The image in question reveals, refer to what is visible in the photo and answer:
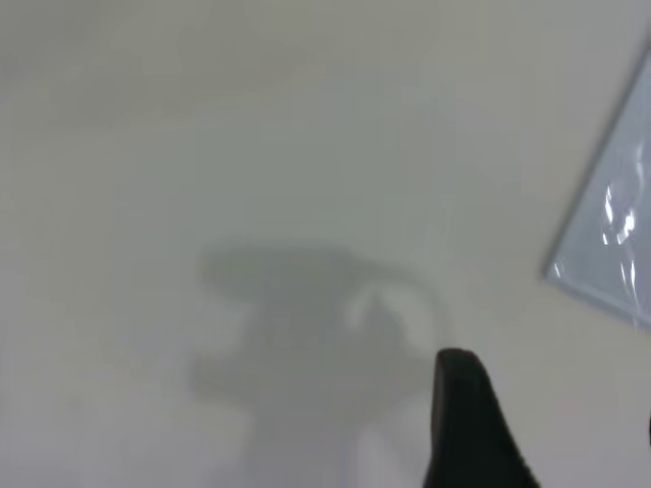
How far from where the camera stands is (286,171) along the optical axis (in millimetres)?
402

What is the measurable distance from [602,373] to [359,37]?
26.6cm

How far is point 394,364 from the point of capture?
15.37 inches

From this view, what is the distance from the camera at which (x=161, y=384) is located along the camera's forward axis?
386 millimetres

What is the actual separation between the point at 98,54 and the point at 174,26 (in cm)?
5.2

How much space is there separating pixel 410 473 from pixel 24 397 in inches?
9.43

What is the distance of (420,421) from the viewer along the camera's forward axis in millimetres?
388

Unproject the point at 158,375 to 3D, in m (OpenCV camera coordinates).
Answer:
(-0.107, 0.077, 0.386)

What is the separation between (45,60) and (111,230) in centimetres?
12.0

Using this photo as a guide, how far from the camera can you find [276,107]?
40.6 cm

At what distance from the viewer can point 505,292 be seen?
15.62 inches

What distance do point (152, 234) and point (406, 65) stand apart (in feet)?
0.648

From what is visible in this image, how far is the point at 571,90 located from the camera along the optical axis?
1.348 ft

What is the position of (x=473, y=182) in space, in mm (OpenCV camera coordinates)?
(91, -45, 404)

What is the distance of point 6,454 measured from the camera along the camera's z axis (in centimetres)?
37.9

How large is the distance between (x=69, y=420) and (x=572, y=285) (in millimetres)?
322

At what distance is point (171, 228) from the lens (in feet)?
1.299

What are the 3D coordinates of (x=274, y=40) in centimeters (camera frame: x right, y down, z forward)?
(-3.8, -13.9, 41.1)
